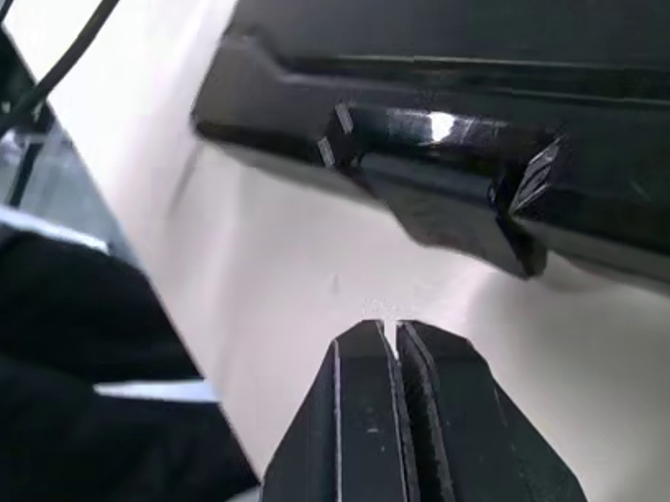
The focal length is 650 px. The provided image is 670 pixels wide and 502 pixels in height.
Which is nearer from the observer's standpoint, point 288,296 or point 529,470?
point 529,470

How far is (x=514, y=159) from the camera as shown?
3.90 inches

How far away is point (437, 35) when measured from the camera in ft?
0.386

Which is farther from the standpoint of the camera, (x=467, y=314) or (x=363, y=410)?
(x=467, y=314)

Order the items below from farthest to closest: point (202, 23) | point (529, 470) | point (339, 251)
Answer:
point (202, 23), point (339, 251), point (529, 470)

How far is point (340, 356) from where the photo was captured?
78 millimetres

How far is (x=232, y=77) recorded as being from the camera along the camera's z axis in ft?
0.578

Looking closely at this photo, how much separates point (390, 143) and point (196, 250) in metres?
0.122

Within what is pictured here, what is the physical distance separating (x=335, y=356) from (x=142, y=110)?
241mm

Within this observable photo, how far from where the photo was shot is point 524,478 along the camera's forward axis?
0.205 ft

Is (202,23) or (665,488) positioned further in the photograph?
(202,23)

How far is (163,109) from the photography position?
0.274 m

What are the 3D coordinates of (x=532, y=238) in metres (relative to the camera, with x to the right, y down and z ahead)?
(0.032, -0.002, 0.108)

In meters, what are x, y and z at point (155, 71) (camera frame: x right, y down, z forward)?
(-0.080, -0.080, 0.290)

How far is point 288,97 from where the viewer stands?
0.150 metres

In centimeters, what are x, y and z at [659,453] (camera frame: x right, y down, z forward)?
(5.2, 3.2, 10.3)

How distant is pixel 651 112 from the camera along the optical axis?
87 millimetres

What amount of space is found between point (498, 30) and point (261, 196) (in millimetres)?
110

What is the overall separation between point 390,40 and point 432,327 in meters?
0.064

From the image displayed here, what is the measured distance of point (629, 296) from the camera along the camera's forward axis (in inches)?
4.38

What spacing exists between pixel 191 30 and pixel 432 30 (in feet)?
0.594

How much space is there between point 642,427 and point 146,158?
0.223 m

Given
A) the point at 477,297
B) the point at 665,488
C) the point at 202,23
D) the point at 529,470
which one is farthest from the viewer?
the point at 202,23
